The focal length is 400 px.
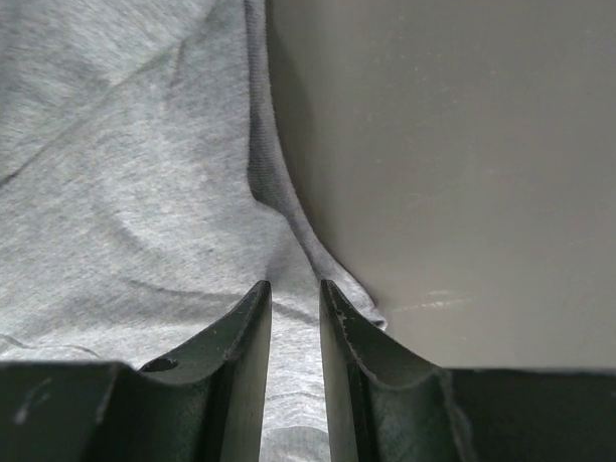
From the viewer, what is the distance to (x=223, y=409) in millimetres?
60

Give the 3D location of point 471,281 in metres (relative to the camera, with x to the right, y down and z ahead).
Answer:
(0.066, 0.020, 0.160)

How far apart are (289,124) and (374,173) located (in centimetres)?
3.3

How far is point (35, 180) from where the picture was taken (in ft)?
0.418

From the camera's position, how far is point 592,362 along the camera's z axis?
189 mm

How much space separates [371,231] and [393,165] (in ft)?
0.087

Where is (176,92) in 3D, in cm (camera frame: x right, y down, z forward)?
(-3.7, -3.9, 11.1)

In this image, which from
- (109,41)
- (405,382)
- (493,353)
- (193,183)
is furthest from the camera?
(493,353)

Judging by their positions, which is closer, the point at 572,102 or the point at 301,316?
the point at 572,102

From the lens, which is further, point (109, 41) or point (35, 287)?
point (35, 287)

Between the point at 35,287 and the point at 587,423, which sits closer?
the point at 587,423

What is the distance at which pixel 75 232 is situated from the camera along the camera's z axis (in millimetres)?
139

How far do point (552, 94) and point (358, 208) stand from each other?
0.224ft

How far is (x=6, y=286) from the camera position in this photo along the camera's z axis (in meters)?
0.141

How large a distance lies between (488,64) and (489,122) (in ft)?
0.057

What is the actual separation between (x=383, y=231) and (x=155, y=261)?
86 mm

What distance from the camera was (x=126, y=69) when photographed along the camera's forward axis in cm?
10.8

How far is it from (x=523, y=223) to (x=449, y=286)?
0.037 meters

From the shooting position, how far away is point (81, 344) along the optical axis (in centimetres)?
15.9

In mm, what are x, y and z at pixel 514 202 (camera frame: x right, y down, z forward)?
(73, -10, 139)

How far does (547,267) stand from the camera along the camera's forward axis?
0.156m

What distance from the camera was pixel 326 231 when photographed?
0.479 feet

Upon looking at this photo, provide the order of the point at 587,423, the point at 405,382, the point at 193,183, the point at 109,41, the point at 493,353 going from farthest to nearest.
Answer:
the point at 493,353 > the point at 193,183 > the point at 109,41 > the point at 405,382 > the point at 587,423
